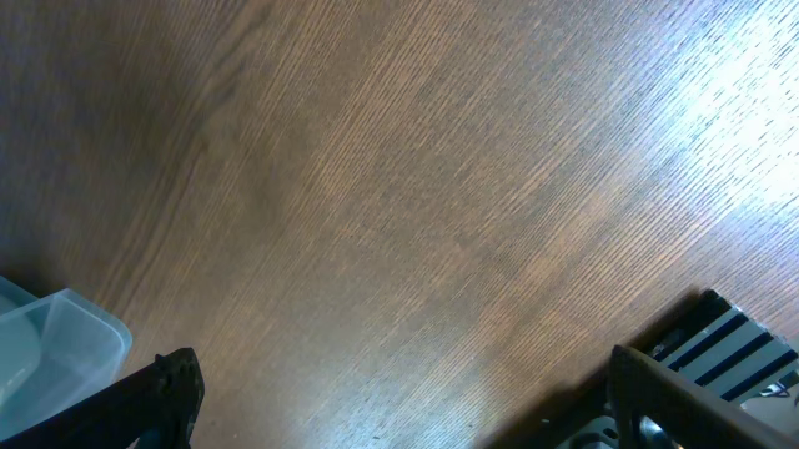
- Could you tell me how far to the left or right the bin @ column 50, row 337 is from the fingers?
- 0.302 metres to the left
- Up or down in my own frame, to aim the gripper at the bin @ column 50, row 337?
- down
